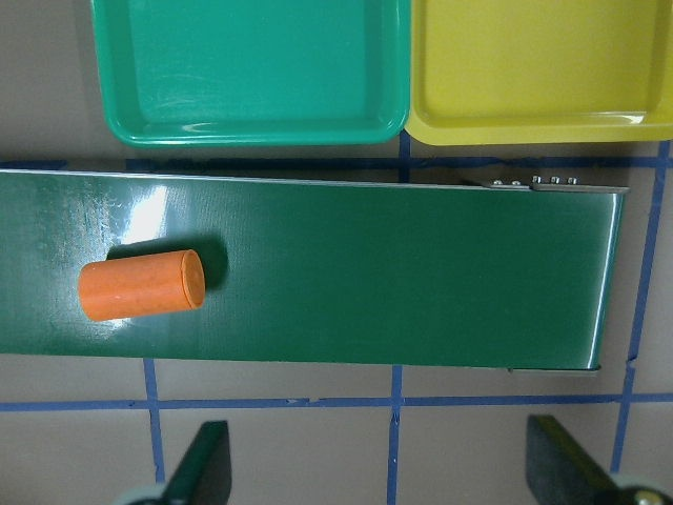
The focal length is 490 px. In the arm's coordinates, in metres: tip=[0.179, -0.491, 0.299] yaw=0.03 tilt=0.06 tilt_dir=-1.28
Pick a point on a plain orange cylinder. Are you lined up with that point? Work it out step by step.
Plain orange cylinder: pixel (162, 283)
Going straight down, the gripper lands at: (349, 275)
Error right in the picture ~ -0.138 m
Error up in the picture ~ 0.004 m
Picture right, in the arm's axes = (cos(yaw), sin(yaw)) = (cos(0.03), sin(0.03)) = (1.000, 0.030)
Picture up, in the arm's axes = (-sin(yaw), cos(yaw)) = (-0.030, 1.000)
Move = error right * picture right + error up * picture up = -0.138 * (1.000, 0.030) + 0.004 * (-0.030, 1.000) = (-0.138, 0.000) m
New position = tip + move = (0.179, -0.491) + (-0.138, 0.000) = (0.041, -0.491) m
Length of the move = sqrt((-0.138)**2 + 0.000**2) = 0.138 m
Lined up (within 0.02 m)? 0.138 >= 0.02, so no
